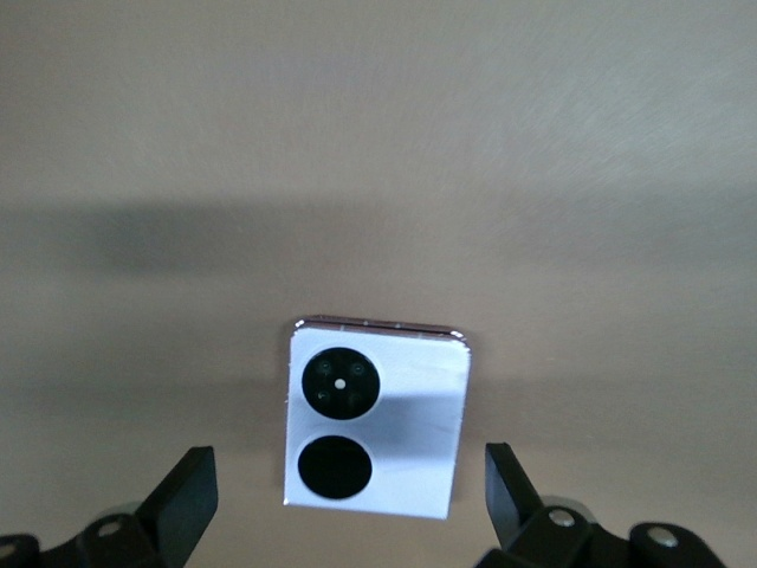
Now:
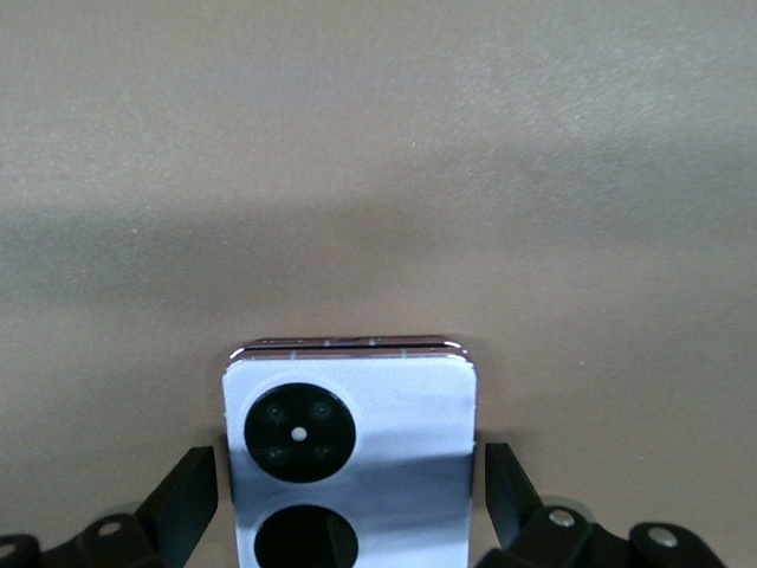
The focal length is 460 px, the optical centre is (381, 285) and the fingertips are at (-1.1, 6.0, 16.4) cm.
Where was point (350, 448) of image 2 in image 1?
[374, 398]
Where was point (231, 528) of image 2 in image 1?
[281, 446]
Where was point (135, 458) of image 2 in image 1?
[216, 392]
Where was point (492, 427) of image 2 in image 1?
[478, 398]
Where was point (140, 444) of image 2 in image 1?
[222, 381]
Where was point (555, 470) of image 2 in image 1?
[522, 438]
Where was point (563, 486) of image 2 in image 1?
[528, 450]
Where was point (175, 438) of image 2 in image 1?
[248, 380]
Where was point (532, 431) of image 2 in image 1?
[510, 406]
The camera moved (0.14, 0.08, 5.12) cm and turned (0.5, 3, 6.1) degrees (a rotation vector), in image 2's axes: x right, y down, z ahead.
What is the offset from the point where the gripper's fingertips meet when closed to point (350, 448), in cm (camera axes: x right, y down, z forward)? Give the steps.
Same point in image 1: (374, 398)
Lens distortion: small
Corrected for the turn = (374, 398) rotated by (-0.5, -3, -6.1) degrees = (362, 404)
Disparity in y = 404 - 448 = -44 px
Pixels from centre = 404 - 285 = 119 px
Depth = (focal length * move down - pixels from centre * move ahead) / disparity = (460 * 0.08 - 119 * 5.12) / (-44) = (36.8 - 609.28) / (-44) = -572.48 / (-44) = 13.0 cm
Right of the camera = (x - centre x) * depth / focal length = (350 - 381) * 13.0 / 460 = -0.9 cm
Down from the camera = (y - centre y) * depth / focal length = (448 - 285) * 13.0 / 460 = 4.6 cm
From the fingertips = (right, down, depth) - fingertips = (-0.9, 4.6, 13.0) - (-1.1, 6.0, 16.4) = (0.2, -1.4, -3.4) cm
Between the fingers? maybe
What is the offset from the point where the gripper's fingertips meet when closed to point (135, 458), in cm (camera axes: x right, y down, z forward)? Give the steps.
Same point in image 1: (216, 392)
Lens distortion: small
Corrected for the turn = (216, 392) rotated by (-0.5, -3, -6.1) degrees = (201, 417)
Disparity in x = 201 - 135 = 66 px
Pixels from centre = 201 - 381 = -180 px
Depth = (focal length * move right - pixels from centre * move ahead) / disparity = (460 * 0.14 - (-180) * 5.12) / 66 = (64.4 - (-921.6)) / 66 = 986 / 66 = 14.9 cm
Right of the camera ~ -8.1 cm
Down from the camera ~ 5.7 cm
From the fingertips = (right, down, depth) - fingertips = (-8.1, 5.7, 14.9) - (-1.1, 6.0, 16.4) = (-7.0, -0.3, -1.5) cm
Between the fingers? no
